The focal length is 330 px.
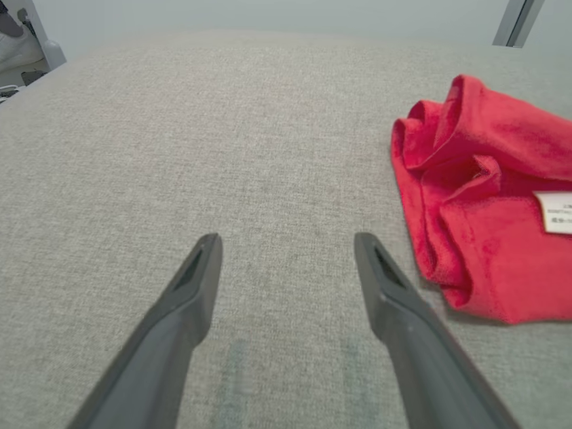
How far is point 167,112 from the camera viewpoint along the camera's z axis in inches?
10.12

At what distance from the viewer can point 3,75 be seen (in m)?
1.297

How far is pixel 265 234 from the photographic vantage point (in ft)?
0.571

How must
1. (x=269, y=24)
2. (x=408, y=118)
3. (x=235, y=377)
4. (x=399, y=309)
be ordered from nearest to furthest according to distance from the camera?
(x=399, y=309) → (x=235, y=377) → (x=408, y=118) → (x=269, y=24)

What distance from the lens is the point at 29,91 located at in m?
0.311

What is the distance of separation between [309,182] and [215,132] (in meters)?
0.082

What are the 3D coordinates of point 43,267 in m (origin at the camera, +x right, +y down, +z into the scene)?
(-0.123, 0.027, 0.168)

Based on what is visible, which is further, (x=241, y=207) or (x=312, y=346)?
(x=241, y=207)

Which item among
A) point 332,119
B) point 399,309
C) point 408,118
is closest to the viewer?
point 399,309

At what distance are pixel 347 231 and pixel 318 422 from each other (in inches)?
3.49

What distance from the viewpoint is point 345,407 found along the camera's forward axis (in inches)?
4.98

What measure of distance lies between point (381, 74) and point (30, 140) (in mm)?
287

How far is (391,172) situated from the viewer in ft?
0.661

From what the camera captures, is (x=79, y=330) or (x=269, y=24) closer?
(x=79, y=330)

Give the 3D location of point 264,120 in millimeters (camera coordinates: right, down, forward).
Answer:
(-15, -68, 242)

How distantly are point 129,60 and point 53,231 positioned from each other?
0.234 m

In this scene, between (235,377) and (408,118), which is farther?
(408,118)

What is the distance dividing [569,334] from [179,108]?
27.5 cm

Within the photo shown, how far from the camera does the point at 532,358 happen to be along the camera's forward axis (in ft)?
0.439

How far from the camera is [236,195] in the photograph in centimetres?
19.3

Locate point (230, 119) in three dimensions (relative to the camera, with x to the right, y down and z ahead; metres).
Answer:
(-0.041, -0.069, 0.245)

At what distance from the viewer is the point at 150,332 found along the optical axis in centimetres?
6.9

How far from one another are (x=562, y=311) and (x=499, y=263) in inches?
1.25
